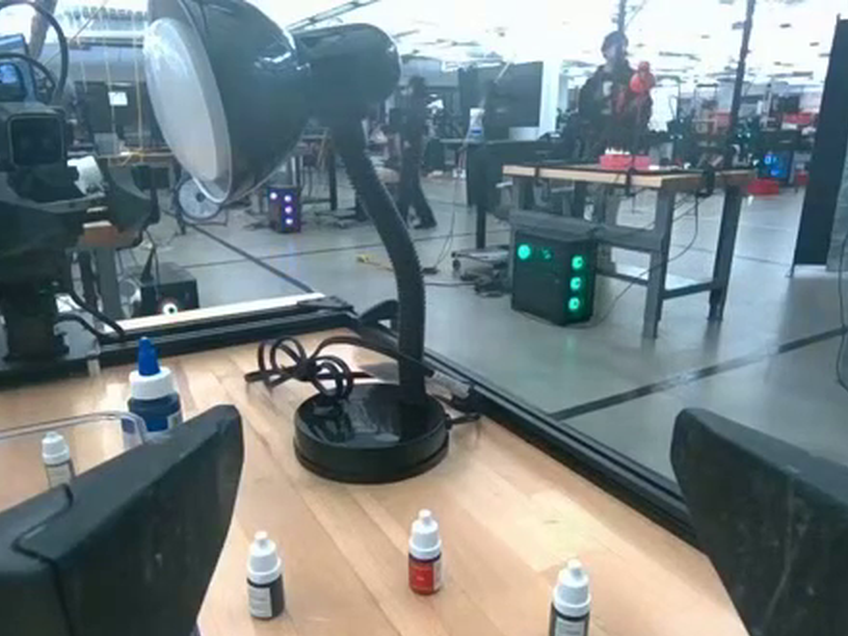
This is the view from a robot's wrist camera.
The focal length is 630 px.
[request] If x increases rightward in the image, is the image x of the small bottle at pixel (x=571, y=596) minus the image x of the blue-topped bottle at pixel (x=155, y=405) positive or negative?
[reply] Positive
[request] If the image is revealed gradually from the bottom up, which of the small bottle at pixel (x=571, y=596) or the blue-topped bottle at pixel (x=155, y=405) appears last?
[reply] The blue-topped bottle
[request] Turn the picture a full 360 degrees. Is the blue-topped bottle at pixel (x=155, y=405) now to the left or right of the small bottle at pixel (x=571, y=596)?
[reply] Left
